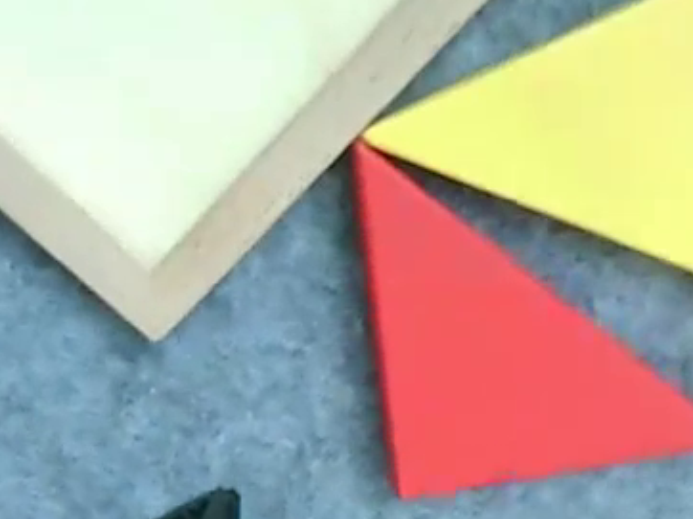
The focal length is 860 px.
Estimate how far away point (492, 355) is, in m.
0.160
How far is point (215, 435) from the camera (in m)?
0.172
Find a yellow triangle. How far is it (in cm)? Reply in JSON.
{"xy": [636, 131], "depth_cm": 15.1}
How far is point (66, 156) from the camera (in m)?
0.152
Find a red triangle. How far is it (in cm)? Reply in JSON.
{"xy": [504, 385], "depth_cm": 16.2}
